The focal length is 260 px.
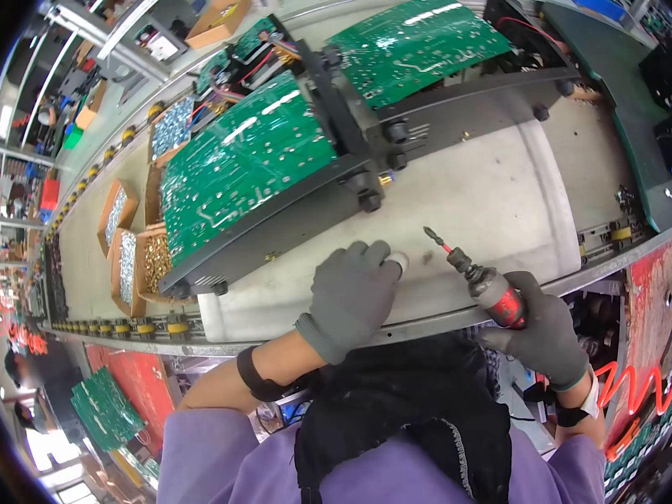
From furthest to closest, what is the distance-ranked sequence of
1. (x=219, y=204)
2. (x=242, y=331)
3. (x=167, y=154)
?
(x=167, y=154) > (x=242, y=331) > (x=219, y=204)

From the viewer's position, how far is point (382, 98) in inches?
10.28

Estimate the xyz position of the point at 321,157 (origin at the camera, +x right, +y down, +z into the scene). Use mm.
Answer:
(-14, -84, 221)

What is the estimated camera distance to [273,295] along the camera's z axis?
0.350 metres

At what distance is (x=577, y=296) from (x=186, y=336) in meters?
1.098

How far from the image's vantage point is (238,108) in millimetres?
267

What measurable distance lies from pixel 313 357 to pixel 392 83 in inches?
12.58

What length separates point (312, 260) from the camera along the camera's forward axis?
0.335 metres

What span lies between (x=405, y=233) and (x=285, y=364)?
206 mm

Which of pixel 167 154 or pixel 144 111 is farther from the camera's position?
pixel 144 111

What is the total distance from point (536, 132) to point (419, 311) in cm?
31.9

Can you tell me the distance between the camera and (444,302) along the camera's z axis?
29.7 cm

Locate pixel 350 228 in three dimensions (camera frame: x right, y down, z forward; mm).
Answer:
(19, -30, 322)

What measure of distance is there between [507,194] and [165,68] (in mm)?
791

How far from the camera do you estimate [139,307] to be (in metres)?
0.502

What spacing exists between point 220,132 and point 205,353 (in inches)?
13.49

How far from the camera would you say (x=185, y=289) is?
26.8 cm

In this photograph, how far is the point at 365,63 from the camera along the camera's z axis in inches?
10.46

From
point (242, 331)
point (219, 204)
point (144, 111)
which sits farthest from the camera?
point (144, 111)

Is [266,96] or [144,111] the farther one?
[144,111]

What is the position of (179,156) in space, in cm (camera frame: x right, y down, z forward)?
(-22.0, -13.1, 29.2)

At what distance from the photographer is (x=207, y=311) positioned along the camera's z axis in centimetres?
38.2
